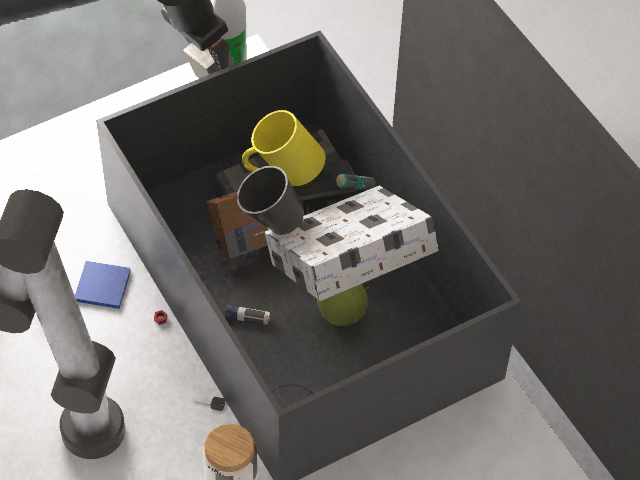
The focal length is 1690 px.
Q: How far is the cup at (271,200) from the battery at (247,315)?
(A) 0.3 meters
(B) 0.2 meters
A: (B) 0.2 meters
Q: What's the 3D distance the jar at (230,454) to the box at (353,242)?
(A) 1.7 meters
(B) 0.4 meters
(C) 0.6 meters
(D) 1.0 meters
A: (B) 0.4 meters
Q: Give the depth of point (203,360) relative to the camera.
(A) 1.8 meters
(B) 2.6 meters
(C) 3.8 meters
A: (B) 2.6 meters
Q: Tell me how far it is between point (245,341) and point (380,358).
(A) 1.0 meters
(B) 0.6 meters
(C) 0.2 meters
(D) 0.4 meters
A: (C) 0.2 meters
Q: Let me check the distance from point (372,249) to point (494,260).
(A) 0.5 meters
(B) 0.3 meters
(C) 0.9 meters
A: (C) 0.9 meters
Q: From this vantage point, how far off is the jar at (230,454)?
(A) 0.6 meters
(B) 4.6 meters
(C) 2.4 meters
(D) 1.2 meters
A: (C) 2.4 meters
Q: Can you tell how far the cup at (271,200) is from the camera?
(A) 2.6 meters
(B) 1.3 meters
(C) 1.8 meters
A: (A) 2.6 meters
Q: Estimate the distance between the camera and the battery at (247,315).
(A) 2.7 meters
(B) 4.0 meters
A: (A) 2.7 meters
